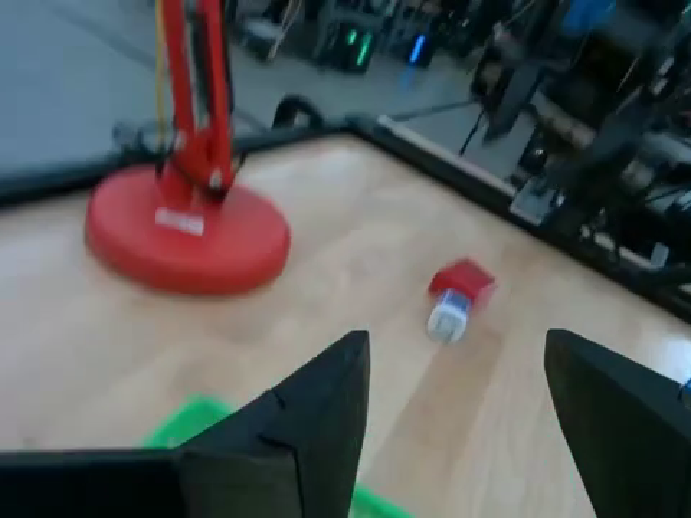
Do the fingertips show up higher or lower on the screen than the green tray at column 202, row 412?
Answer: higher
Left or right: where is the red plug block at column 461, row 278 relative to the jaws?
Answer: right
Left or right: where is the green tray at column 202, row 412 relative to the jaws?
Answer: left
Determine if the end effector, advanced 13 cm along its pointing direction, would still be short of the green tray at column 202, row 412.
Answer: no
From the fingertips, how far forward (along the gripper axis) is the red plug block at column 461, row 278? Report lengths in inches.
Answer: 12.0 in
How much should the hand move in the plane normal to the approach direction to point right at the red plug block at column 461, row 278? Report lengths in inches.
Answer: right 1.3 in / down 4.1 in
